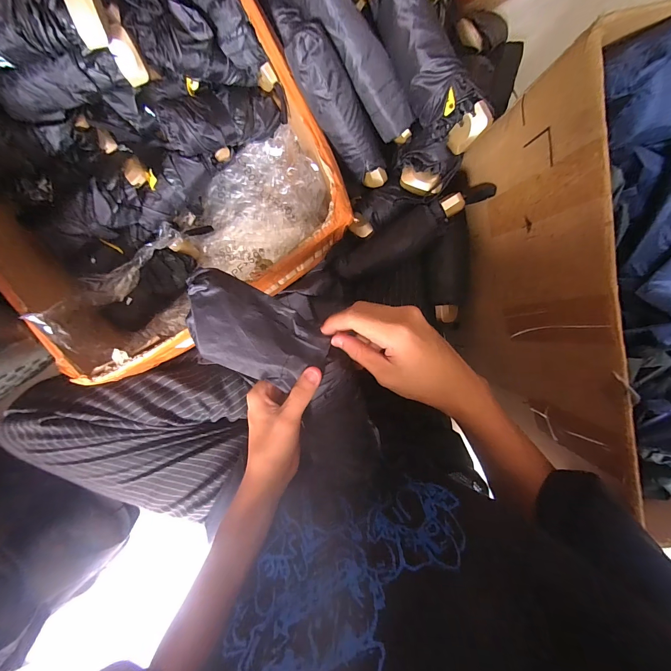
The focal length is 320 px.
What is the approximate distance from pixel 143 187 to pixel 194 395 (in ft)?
0.965

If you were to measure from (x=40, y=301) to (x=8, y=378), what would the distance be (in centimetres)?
9.7

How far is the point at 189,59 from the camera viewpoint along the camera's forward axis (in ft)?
1.269

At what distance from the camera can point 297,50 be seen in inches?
12.40

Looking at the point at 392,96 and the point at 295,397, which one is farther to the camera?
the point at 392,96

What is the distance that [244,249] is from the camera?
0.533 metres

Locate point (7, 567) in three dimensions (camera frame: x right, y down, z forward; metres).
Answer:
(-0.395, 0.280, 0.388)

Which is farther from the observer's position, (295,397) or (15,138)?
(15,138)

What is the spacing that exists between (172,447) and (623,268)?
61.3 cm

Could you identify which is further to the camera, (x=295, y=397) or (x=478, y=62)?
(x=478, y=62)

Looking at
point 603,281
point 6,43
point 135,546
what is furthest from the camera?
point 135,546

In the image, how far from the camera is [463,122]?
0.326 meters

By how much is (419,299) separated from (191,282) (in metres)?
0.299

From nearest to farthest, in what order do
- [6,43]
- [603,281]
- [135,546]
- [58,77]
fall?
[603,281] < [6,43] < [58,77] < [135,546]

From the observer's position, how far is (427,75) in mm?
318

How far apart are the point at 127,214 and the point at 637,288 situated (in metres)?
0.648

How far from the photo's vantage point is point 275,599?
10.26 inches

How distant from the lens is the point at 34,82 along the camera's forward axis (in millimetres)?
348

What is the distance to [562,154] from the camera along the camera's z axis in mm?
278

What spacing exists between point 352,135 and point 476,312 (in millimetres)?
281

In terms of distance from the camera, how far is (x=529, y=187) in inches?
12.61

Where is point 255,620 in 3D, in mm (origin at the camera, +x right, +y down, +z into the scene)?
(-61, 218, 246)

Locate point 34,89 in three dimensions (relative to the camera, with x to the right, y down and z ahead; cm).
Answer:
(-33.1, -27.0, 35.4)
